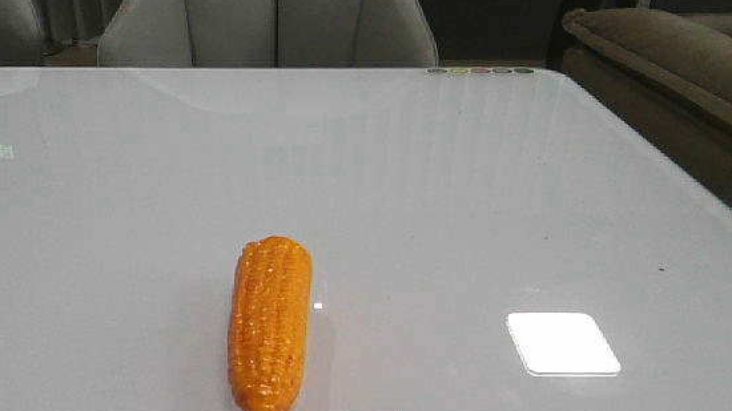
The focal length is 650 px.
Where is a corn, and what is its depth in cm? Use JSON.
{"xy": [270, 325], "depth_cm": 33.3}
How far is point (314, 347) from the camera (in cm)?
37.9
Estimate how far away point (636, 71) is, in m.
1.334
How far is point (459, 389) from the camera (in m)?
0.351
